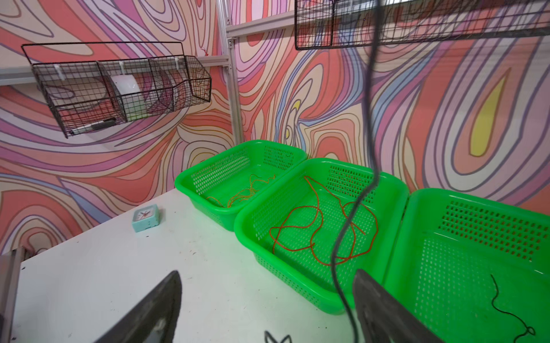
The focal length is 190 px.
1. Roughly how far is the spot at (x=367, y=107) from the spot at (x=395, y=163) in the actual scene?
approx 15.3 cm
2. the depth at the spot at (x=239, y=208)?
Its depth is about 41.8 cm.
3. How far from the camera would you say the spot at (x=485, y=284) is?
Roughly 33.7 cm.
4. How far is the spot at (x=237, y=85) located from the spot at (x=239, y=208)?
It comes to 56.8 cm.
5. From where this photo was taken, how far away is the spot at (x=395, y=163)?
The depth is 49.6 cm.
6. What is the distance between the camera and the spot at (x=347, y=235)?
That's 45.0 cm.
